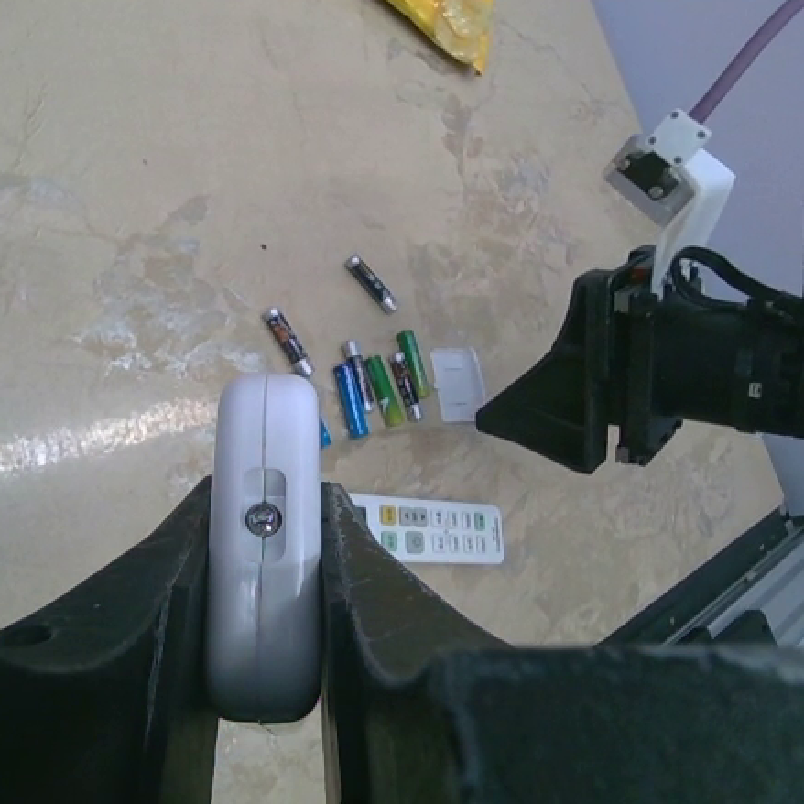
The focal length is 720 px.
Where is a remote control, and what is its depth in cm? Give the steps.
Position in the image: (422, 532)
Edge pixels: (424, 561), (429, 501)
Apparent span = sqrt((429 - 424)^2 + (561 - 501)^2) = 60 px
Physical span: about 3.4 cm
Distance from the camera = focal length * physical span / apparent span = 720 * 3.4 / 60 = 40.8 cm
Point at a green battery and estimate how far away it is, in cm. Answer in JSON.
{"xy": [378, 372], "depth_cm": 42.5}
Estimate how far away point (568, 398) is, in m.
0.37
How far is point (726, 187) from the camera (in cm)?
31.6
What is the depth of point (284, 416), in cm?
11.2
